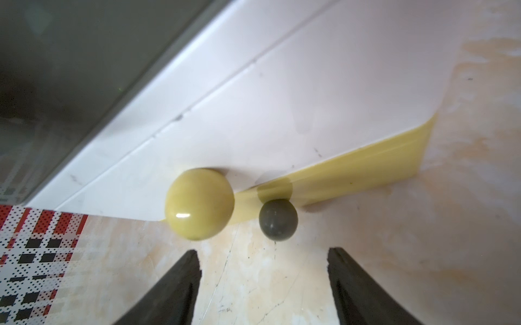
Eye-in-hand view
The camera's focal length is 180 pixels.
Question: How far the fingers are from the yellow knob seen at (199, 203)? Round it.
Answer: 5 cm.

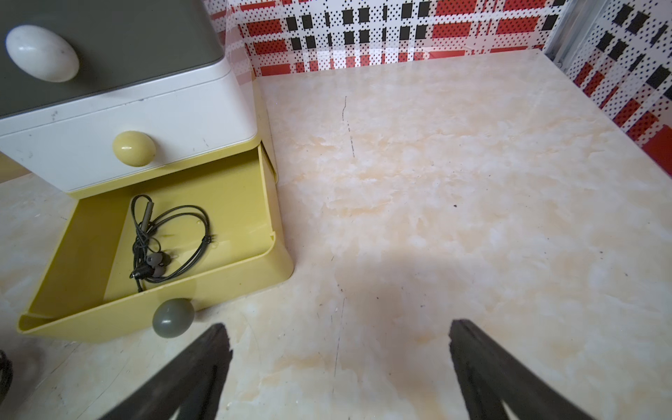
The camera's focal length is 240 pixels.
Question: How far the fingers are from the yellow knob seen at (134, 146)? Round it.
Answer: 22 cm.

